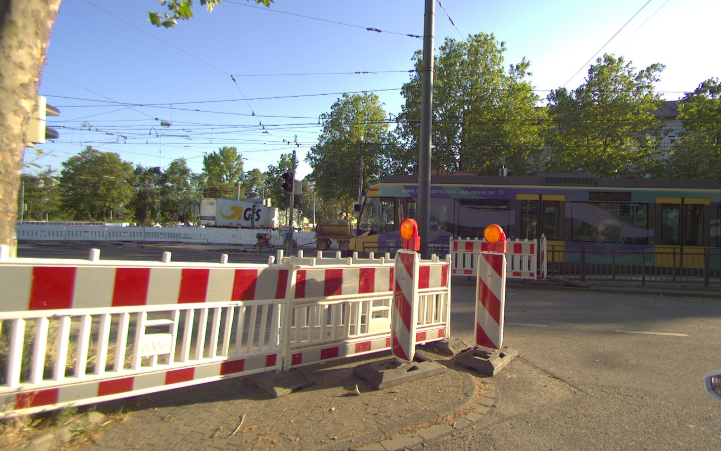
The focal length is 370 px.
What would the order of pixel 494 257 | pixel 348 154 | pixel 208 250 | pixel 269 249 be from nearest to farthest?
pixel 494 257
pixel 208 250
pixel 269 249
pixel 348 154

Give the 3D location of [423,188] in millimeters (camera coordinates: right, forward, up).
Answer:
(1692, 10422, 1072)

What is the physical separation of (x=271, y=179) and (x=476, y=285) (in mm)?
34881

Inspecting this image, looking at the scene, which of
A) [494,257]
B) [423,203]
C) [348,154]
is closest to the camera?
[494,257]

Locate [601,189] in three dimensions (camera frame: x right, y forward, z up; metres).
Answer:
(7.69, 11.97, 1.21)

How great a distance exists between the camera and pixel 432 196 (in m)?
12.6

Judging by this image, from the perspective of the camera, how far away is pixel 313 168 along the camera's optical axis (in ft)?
153

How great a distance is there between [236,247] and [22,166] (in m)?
19.9

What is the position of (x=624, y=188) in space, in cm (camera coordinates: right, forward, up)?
(839, 1188, 121)

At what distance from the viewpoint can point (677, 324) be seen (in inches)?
234

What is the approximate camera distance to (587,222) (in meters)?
12.0

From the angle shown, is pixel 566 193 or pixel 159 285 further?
pixel 566 193

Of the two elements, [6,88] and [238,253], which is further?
[238,253]

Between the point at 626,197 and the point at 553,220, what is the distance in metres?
2.36

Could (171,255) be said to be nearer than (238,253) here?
Yes

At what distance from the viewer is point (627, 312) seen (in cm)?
680

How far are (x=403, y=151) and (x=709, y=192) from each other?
24.3 m

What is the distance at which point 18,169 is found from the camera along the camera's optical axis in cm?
284

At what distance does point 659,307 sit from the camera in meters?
7.32

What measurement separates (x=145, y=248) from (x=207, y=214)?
2084 centimetres

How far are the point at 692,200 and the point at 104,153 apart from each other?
74211mm

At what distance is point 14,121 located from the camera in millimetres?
2789

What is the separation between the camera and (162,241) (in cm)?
2556
